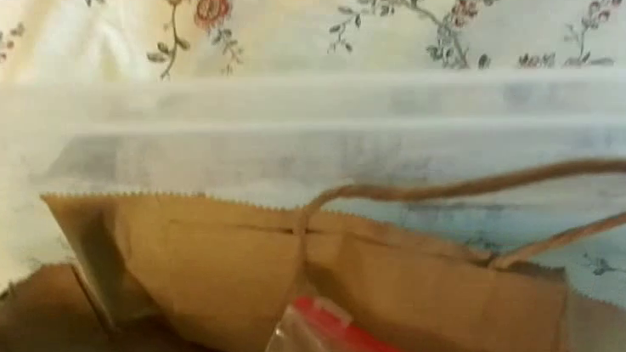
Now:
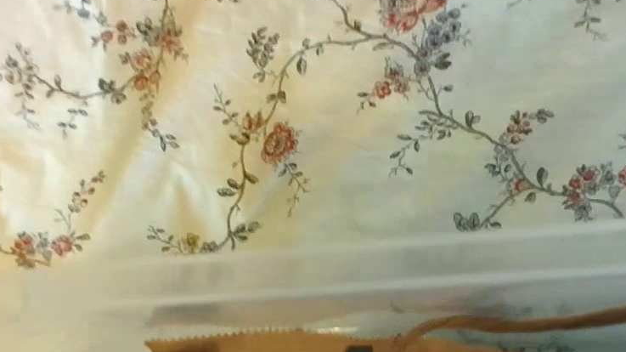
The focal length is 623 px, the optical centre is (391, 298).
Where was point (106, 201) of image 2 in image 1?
[26, 58]
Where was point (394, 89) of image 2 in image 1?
out of view
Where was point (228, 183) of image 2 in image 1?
[158, 47]
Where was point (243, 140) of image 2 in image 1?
[174, 0]
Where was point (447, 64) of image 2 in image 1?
out of view
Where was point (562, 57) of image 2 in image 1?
out of view
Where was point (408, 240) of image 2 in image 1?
[343, 122]
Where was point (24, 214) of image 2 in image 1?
out of view
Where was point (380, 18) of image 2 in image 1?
out of view
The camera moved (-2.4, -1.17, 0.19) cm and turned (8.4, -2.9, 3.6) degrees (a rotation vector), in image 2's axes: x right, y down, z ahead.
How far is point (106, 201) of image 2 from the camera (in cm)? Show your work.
In image 1: (26, 58)
Lens distortion: small
Corrected for the turn = (26, 58) rotated by (-8.4, 2.9, -3.6) degrees = (70, 183)
Shift in x = 70 − 106 = -36 px
Pixels from centre = 70 − 391 = -321 px
Depth = (focal length × move right − pixels from centre × move ahead) / shift = (623 × (-2.4) − (-321) × 0.19) / (-36) = (-1495.2 − (-60.99)) / (-36) = -1434.21 / (-36) = 39.8 cm
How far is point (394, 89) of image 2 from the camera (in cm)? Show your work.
In image 1: out of view, so can't triangulate
Estimated depth ≈ 36.9 cm
